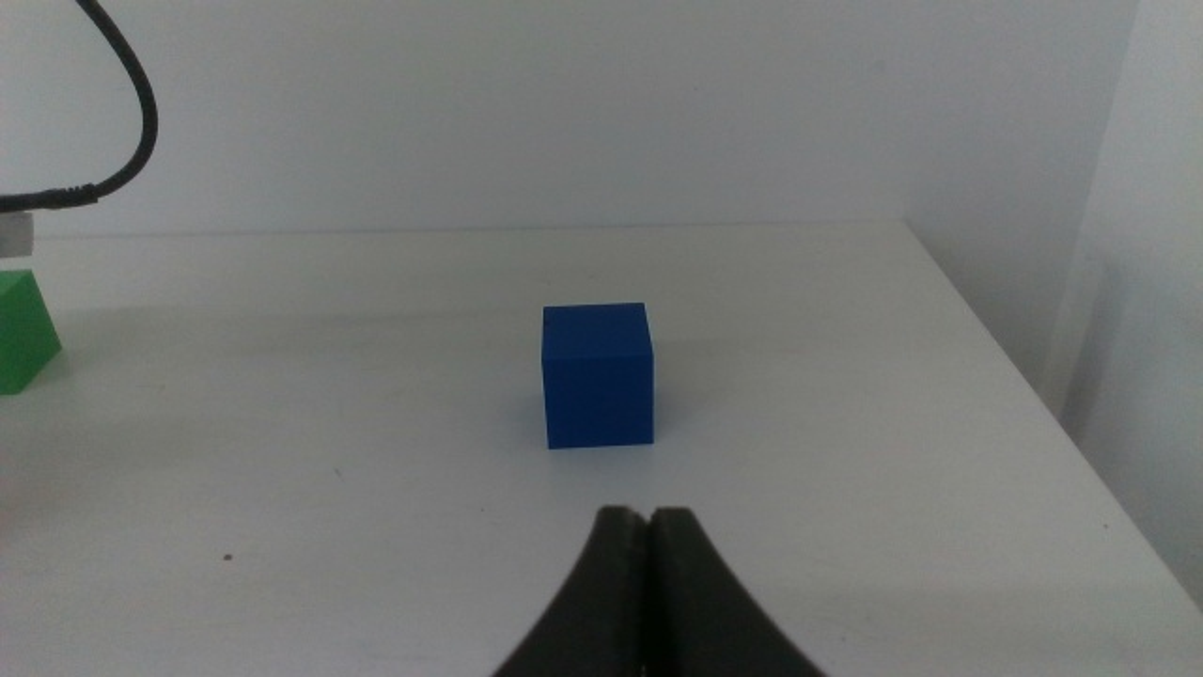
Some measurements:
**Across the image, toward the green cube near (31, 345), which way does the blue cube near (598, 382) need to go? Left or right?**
left

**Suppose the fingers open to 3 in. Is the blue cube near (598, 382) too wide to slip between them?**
no

